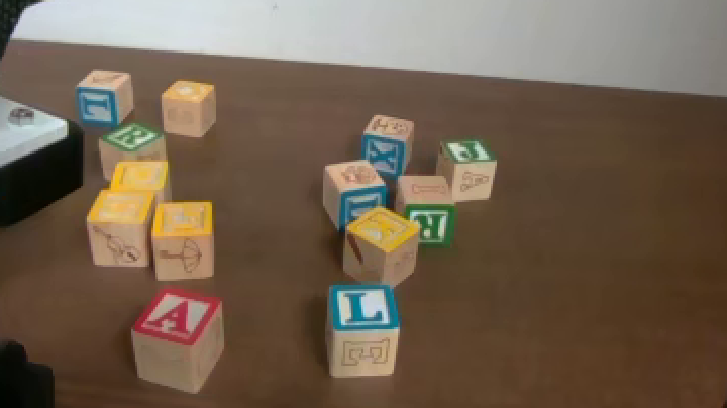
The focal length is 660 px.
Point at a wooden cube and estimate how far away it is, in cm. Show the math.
Pixel: (180, 324)
Opposite edges: (133, 327), (223, 350)
Size in pixels = √((223 − 133)² + (350 − 327)²) = 93 px
Real size ≈ 4.3 cm
Distance from the camera = focal length × real size / size in pixels = 660 × 4.3 / 93 = 30.5 cm
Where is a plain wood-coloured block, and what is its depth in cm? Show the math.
Pixel: (188, 102)
Opposite edges: (188, 81), (188, 136)
Size in pixels = 136 − 81 = 55 px
Real size ≈ 4.1 cm
Distance from the camera = focal length × real size / size in pixels = 660 × 4.1 / 55 = 49.2 cm
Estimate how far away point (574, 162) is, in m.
0.502
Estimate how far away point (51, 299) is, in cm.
33.6
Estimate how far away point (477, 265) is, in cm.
38.5
